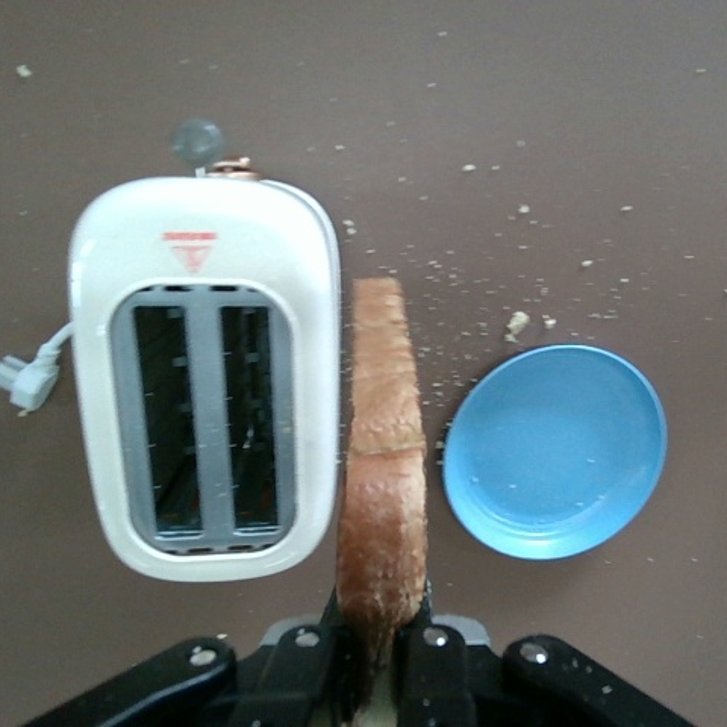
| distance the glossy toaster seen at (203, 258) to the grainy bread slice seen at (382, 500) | 0.207 m |
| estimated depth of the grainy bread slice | 0.113 m |
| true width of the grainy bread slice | 0.016 m |
